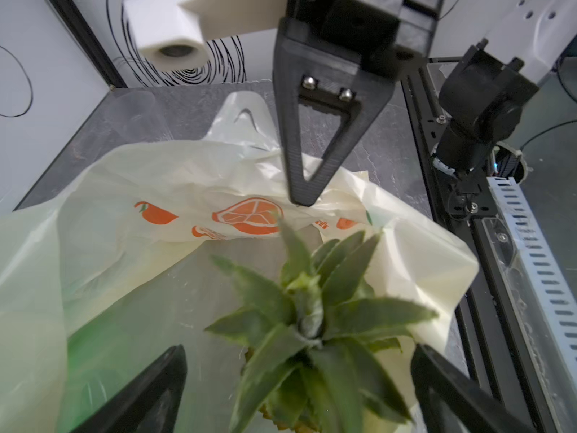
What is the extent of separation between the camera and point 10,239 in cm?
13.2

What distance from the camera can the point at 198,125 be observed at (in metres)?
0.522

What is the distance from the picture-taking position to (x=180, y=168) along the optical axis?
0.150m

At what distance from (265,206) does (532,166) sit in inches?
17.64

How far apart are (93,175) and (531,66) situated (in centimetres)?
39.4

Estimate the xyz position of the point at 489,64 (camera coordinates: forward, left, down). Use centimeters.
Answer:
(26.2, -22.5, -15.9)

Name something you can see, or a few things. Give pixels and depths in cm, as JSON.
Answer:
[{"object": "pale yellow plastic bag", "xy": [142, 188], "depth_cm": 17.1}]

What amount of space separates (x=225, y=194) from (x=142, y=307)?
0.836ft

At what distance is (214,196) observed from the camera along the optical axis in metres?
0.165

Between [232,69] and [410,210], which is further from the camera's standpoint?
[232,69]

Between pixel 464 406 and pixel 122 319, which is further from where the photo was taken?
pixel 122 319

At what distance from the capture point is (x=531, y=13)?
23.5 cm

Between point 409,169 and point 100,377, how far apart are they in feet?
1.621

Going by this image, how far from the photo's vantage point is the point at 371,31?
4.38 inches

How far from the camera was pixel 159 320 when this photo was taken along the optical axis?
313mm

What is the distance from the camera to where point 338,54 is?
0.408ft

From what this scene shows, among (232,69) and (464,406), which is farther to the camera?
(232,69)

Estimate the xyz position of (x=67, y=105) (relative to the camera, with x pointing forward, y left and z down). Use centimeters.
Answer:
(57.1, 49.9, -23.5)
